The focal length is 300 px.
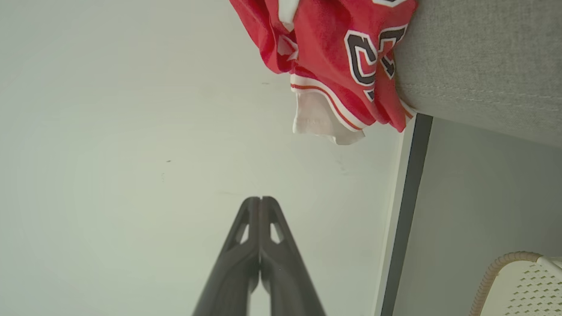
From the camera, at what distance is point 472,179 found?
0.57 metres

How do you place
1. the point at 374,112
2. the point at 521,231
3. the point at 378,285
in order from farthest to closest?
the point at 378,285 → the point at 521,231 → the point at 374,112

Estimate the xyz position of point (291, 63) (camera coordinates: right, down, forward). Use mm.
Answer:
(9, -84, 278)

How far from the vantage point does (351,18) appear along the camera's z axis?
0.20 m

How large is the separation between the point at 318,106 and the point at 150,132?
16.28 inches

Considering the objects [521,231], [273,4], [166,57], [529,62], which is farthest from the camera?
[166,57]

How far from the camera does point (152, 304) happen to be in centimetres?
73.0

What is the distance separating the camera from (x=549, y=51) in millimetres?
130

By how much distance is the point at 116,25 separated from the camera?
21.02 inches

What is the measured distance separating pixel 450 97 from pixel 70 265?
83.5 centimetres

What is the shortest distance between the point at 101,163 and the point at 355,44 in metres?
0.59

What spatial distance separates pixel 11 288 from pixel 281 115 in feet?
2.62

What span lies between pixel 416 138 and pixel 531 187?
0.809 feet

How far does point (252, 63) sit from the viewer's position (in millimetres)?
584

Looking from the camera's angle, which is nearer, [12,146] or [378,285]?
[12,146]

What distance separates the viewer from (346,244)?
0.75 metres

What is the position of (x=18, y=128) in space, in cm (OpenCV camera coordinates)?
(-51.8, -6.0, 55.7)

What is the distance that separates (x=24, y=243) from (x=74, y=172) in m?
0.23

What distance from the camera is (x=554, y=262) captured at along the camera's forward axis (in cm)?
30.6

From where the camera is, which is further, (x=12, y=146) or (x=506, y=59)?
(x=12, y=146)

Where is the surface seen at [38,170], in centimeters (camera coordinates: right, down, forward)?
(-51.0, 2.3, 58.6)

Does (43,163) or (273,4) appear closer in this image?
(273,4)

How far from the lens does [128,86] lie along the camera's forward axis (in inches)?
22.31
